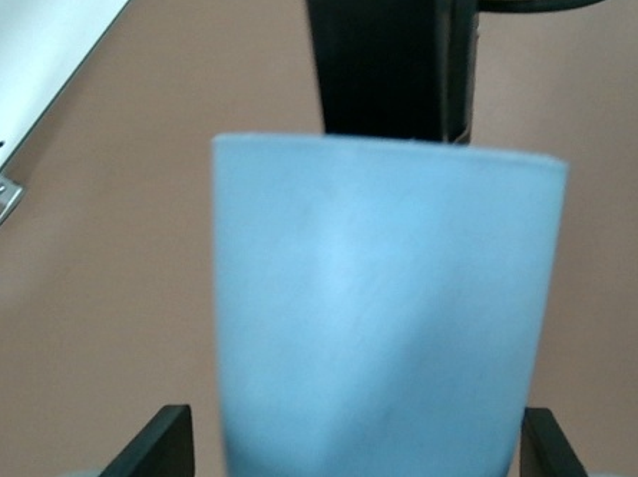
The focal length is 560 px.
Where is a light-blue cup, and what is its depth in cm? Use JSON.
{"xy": [382, 267], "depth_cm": 11.0}
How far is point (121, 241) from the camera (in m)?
0.588
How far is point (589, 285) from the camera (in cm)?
57.5
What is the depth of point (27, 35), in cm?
64.1
